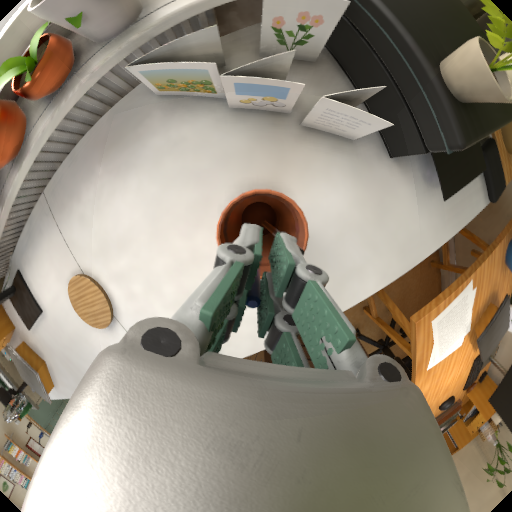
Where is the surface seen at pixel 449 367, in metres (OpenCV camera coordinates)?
(0.863, 0.498, 0.549)

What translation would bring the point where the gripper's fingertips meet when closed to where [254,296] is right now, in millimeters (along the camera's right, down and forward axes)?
(-3, 13, -4)

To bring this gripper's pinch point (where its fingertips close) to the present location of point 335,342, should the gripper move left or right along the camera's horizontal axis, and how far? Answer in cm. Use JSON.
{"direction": "right", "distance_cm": 2.2}

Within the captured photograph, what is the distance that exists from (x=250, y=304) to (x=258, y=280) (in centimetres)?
2.4

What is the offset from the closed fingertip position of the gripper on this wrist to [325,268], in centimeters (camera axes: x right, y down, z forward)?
(12.7, 1.2, 24.6)

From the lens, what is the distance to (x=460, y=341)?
0.49 m

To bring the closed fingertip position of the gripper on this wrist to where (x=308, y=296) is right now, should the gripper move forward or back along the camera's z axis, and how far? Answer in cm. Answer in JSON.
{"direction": "back", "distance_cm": 5.0}

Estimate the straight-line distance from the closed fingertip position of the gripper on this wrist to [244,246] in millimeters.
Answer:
37

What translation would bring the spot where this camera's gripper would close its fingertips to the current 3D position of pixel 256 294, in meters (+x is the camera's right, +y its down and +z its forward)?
(-0.002, 0.012, -0.002)

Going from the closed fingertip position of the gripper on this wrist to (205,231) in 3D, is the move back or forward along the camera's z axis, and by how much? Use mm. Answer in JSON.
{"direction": "forward", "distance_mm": 220}

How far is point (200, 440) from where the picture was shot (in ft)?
0.07

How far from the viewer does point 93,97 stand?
0.818 ft

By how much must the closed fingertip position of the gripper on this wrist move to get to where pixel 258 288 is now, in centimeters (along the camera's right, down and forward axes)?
(-0.1, 1.0, 0.6)

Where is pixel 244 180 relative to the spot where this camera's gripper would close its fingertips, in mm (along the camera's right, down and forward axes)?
(-21, -134, 195)

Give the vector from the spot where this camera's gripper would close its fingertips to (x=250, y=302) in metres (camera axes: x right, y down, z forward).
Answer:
(-0.005, 0.016, -0.004)

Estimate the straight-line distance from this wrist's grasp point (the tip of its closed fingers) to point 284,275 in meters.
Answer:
0.04

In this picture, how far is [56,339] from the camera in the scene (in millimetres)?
448

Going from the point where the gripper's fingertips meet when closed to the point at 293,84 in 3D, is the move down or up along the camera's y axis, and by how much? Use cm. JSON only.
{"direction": "up", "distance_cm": 21.4}
